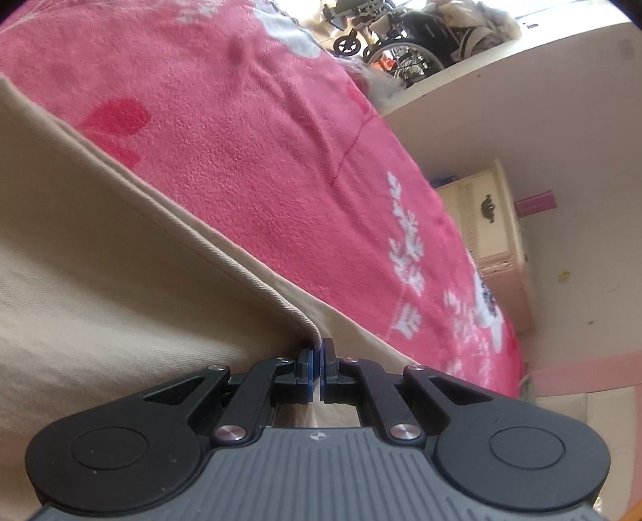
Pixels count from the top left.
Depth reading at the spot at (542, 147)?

approx. 90.0 cm

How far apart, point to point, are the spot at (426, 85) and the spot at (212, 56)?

approx. 124.5 cm

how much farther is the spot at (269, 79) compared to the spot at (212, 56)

approx. 3.7 cm

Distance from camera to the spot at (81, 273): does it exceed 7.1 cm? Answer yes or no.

yes

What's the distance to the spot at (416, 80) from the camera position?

approx. 120.3 cm

